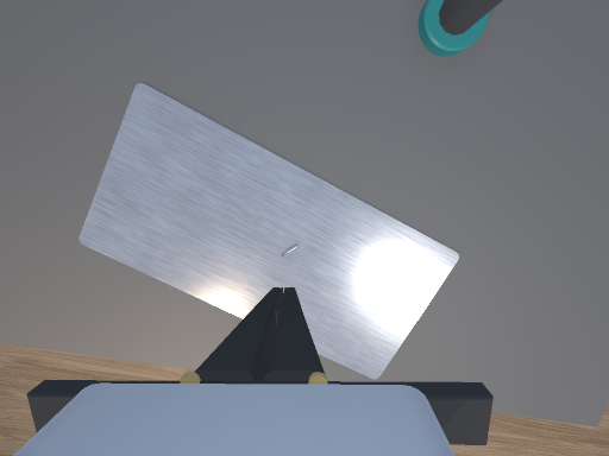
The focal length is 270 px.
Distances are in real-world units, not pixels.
Input: Based on this photo, what's the distance between pixel [409, 2] and pixel [575, 369]?
Output: Around 705mm.
Input: From the camera, how far is pixel [154, 84]?
Output: Close to 411mm.
Input: Need depth of pixel [462, 169] from the camera.
Output: Roughly 441mm.
